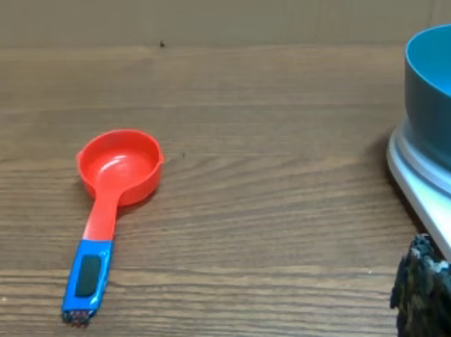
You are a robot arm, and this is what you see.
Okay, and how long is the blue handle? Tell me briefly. The maximum extent of the blue handle is roughly 5 cm.
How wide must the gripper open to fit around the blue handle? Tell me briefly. The blue handle measures 2 cm across.
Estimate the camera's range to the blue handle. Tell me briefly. In this image, the depth of the blue handle is roughly 27 cm.
